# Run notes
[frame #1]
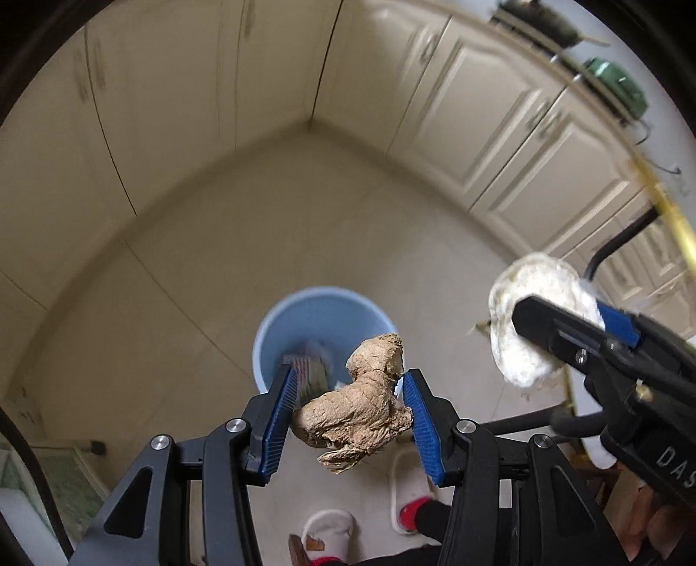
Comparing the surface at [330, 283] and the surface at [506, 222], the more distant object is the surface at [506, 222].
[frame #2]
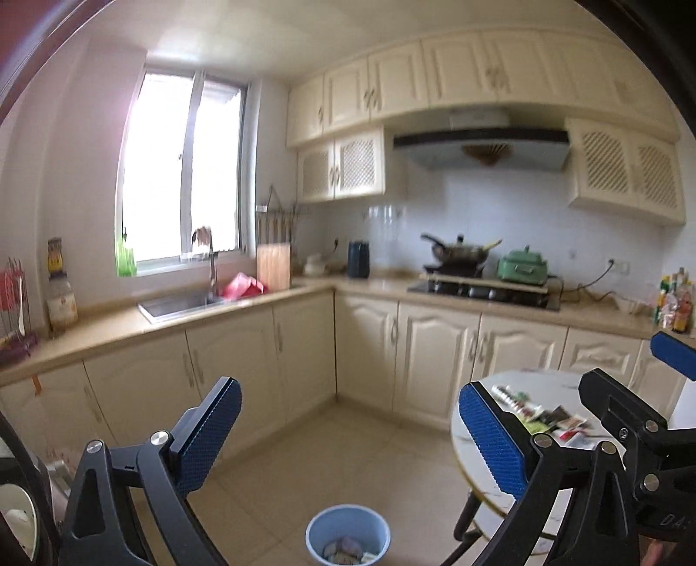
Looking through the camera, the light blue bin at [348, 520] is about 29.1 in away.
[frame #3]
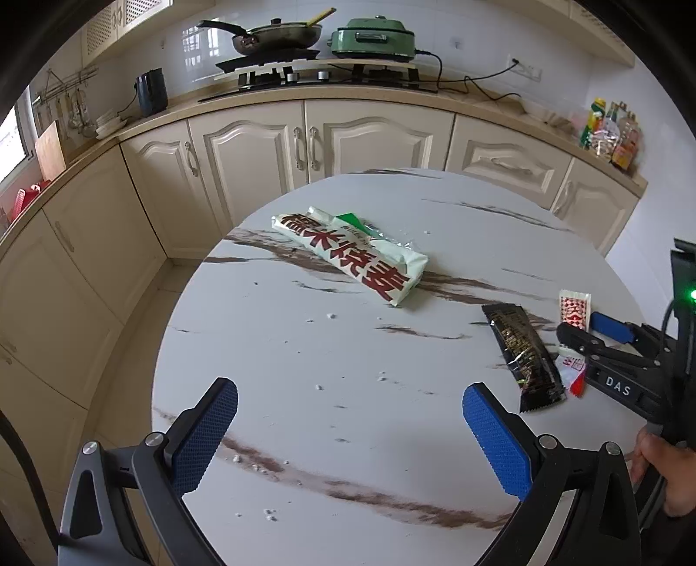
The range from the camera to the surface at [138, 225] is 36.4 in.
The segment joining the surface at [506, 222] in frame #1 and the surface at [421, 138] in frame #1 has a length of 19.1 in.
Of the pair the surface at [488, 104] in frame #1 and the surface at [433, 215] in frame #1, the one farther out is the surface at [433, 215] in frame #1.
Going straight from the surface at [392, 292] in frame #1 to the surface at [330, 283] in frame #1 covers 7.1 in.
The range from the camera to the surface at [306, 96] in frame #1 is 33.3 in.
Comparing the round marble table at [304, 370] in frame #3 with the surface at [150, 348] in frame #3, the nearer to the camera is the round marble table at [304, 370] in frame #3.
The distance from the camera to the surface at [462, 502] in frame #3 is 4.7 in.
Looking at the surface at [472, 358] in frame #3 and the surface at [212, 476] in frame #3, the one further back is the surface at [472, 358] in frame #3.
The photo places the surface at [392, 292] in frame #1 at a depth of 30.8 in.
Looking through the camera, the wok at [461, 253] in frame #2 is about 51.3 in away.
